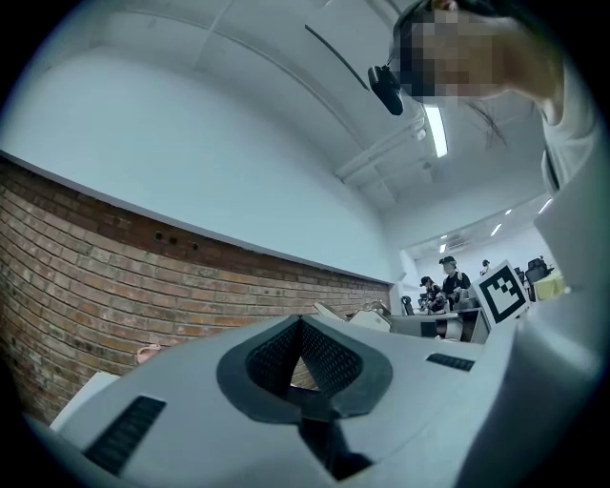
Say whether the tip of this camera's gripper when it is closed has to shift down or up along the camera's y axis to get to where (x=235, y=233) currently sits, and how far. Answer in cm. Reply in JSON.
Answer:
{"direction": "up", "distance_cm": 11.2}

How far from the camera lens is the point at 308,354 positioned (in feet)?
0.296

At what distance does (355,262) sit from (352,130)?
185.9 centimetres

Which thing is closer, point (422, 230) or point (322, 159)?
point (322, 159)

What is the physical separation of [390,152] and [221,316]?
254.7 cm

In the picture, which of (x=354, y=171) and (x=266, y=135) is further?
(x=354, y=171)

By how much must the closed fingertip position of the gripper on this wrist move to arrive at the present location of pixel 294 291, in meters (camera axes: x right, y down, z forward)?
(-0.091, 0.294, 0.916)

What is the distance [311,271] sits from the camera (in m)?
1.219

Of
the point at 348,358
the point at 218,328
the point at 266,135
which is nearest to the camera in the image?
the point at 348,358

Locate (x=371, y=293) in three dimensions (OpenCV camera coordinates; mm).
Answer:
(971, 724, 1952)

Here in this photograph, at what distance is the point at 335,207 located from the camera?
1631 mm

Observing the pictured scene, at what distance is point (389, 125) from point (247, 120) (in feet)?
6.521

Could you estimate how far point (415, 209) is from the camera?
8.937 ft

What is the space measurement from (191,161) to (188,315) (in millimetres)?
815

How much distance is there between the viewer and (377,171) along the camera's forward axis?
233.2 centimetres

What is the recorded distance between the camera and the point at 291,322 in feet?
0.314

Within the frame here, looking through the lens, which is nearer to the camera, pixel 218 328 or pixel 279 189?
pixel 218 328

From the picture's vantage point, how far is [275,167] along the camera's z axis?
1.107 metres

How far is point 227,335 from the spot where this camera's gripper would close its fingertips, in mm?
67

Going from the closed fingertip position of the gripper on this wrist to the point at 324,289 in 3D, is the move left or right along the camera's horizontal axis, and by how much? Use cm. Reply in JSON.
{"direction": "right", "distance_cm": 16.7}

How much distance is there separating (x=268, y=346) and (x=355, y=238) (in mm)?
1843

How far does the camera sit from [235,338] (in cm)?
7.0

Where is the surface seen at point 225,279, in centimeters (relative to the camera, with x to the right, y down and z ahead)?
(-44.0, 19.7, 72.1)

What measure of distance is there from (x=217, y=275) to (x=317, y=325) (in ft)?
2.570

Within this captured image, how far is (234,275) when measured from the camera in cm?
76.7

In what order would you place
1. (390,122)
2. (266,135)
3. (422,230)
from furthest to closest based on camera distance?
(422,230) > (390,122) > (266,135)

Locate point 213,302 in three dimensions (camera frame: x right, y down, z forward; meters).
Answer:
(-0.475, 0.302, 0.637)
